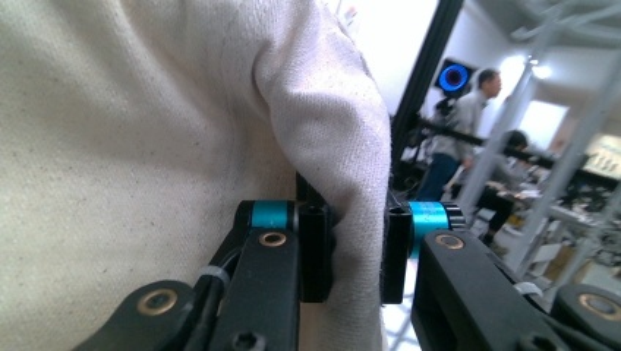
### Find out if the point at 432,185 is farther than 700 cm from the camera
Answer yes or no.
no

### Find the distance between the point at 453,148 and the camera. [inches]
Close to 125.2 in.

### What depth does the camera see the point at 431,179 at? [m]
Close to 3.372 m.

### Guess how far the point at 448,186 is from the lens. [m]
That's 3.255 m.

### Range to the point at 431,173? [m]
Its depth is about 3.358 m.

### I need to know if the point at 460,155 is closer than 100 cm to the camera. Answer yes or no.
no

